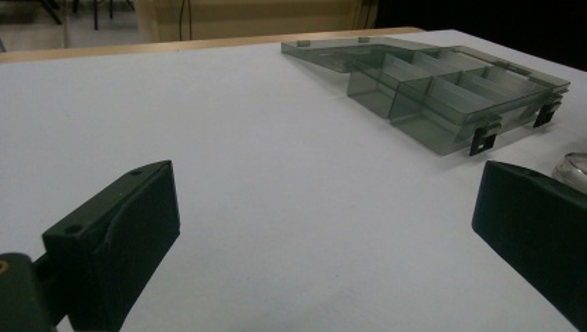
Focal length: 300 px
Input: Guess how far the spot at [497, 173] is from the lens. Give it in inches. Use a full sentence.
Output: The camera sees the spot at [497, 173] at a depth of 3.4 inches.
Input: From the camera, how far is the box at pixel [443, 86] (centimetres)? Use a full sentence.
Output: The estimated depth of the box at pixel [443, 86] from the camera is 27.7 centimetres.
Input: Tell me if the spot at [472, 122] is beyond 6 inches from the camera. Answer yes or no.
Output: yes
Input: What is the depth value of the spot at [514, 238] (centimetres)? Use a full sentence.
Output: The estimated depth of the spot at [514, 238] from the camera is 8.2 centimetres.
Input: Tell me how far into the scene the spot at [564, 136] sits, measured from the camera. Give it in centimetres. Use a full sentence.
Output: The camera sees the spot at [564, 136] at a depth of 30.6 centimetres.
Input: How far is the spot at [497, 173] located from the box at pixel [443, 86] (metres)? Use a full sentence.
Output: Between the spot at [497, 173] and the box at pixel [443, 86], the distance is 0.220 metres.
